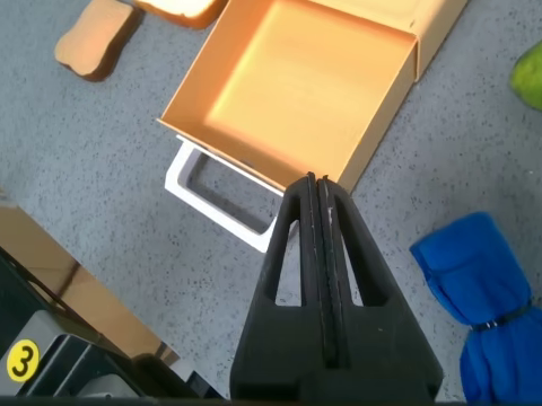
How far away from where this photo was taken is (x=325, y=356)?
6.7cm

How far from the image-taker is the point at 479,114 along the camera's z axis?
1.056 feet

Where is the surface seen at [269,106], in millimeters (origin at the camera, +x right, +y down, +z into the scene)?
(-1, -103, 394)

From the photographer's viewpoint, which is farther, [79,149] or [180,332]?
[79,149]

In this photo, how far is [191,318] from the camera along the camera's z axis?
0.377 m

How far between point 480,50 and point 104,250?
1.483ft

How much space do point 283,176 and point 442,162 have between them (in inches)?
5.71

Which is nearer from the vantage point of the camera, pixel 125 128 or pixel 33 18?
pixel 125 128

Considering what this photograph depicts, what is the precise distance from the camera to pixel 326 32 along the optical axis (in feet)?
1.265

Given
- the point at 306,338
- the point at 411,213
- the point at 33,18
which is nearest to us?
the point at 306,338

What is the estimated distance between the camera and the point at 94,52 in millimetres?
493

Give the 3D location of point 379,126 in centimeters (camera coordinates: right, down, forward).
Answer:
(9.6, -6.7, 31.9)

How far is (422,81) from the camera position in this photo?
34.8 centimetres

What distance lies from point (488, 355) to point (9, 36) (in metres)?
0.776

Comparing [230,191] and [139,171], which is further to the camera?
[139,171]

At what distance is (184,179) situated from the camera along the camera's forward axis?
392 mm

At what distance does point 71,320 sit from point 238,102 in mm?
364

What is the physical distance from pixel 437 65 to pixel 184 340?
36.9 cm

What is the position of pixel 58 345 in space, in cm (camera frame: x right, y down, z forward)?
(-26.3, 17.7, 46.0)

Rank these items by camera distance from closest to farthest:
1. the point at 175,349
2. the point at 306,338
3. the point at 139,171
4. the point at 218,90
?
the point at 306,338
the point at 175,349
the point at 218,90
the point at 139,171

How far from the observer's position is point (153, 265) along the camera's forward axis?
0.409 m

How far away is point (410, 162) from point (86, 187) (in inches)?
15.25

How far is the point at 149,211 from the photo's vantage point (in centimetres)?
42.8
